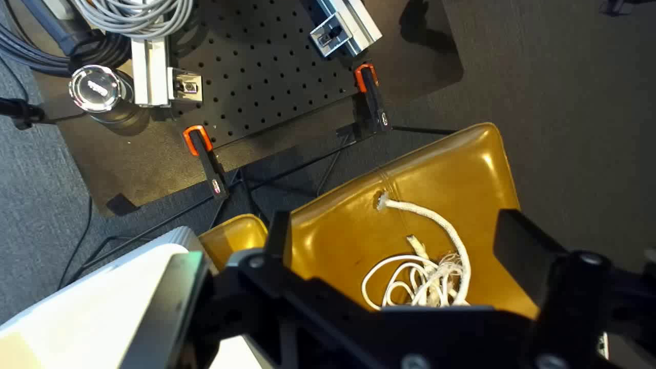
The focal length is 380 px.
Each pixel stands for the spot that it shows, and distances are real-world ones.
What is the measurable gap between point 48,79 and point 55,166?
76.9 centimetres

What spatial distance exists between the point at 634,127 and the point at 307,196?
1535mm

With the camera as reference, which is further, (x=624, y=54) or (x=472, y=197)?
(x=624, y=54)

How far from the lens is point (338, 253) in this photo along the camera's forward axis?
63.4 centimetres

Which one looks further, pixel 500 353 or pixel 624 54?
pixel 624 54

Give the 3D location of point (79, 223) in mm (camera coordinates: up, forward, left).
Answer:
(-121, 1146, 754)

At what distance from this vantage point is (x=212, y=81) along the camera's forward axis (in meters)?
0.524

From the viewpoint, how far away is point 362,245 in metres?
0.645

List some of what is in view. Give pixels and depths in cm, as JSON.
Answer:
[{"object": "black clamps", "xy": [207, 163], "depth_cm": 51.3}, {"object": "table", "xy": [145, 167], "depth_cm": 53.2}]

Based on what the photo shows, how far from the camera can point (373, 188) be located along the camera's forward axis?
65.1 centimetres

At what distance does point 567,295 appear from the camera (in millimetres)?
92

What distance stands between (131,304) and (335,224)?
327 mm

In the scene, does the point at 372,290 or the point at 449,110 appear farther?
the point at 449,110

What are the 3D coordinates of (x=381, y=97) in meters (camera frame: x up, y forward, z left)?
(0.142, 0.611, -0.088)

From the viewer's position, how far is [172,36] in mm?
503

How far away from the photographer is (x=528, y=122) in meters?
1.580

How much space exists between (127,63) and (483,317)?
1.754 ft

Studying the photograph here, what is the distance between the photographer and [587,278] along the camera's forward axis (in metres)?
0.100
